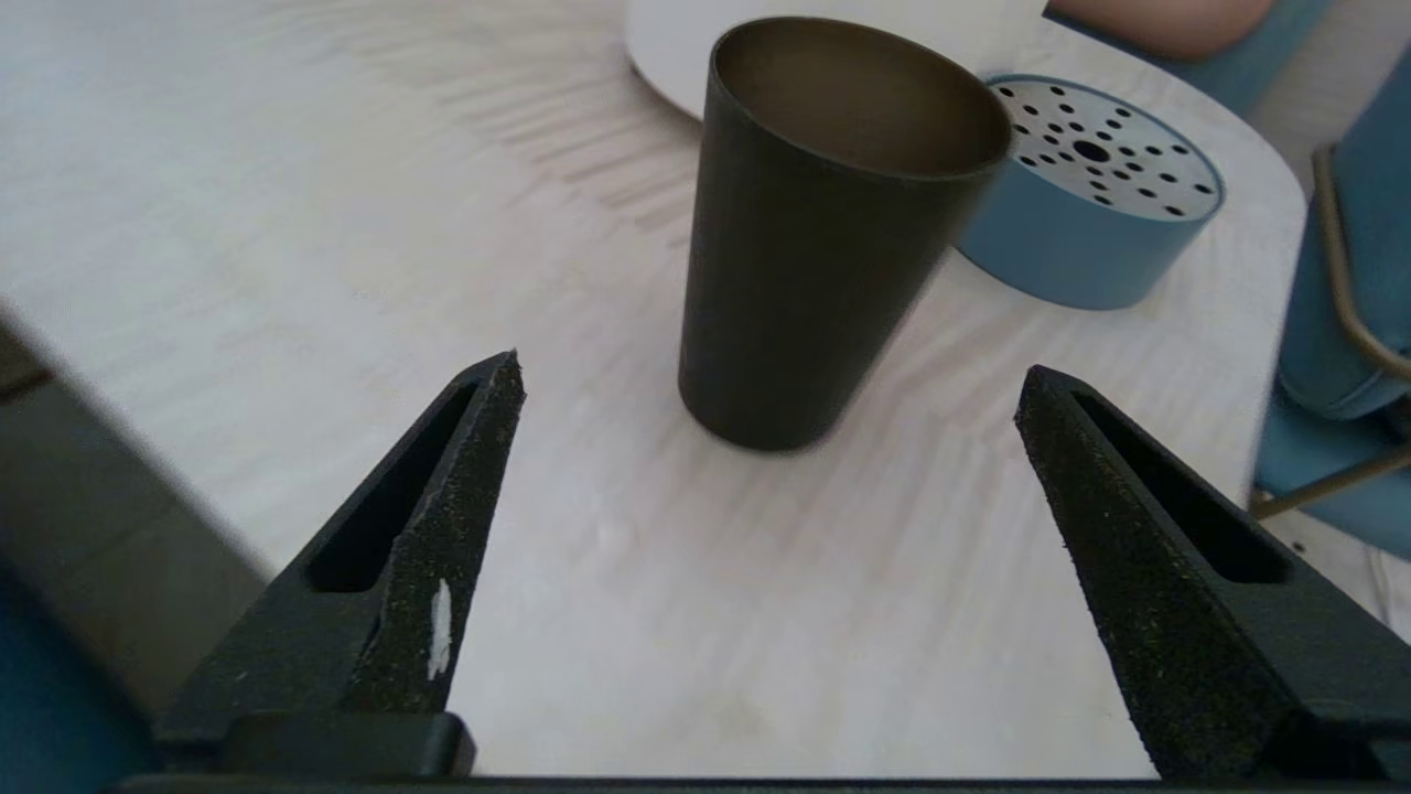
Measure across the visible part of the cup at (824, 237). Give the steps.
Actual span: about 6.5 cm
Opposite edges: (694, 224), (944, 249)
Apparent span = sqrt((944 - 694)^2 + (249 - 224)^2) = 251 px
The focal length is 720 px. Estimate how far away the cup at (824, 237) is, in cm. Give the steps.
Depth = focal length * actual span / apparent span = 720 * 6.5 / 251 = 18.6 cm
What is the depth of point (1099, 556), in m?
0.101
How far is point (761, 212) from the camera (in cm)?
16.9
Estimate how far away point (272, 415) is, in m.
0.220
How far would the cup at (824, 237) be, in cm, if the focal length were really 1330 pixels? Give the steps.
Depth = focal length * actual span / apparent span = 1330 * 6.5 / 251 = 34.4 cm
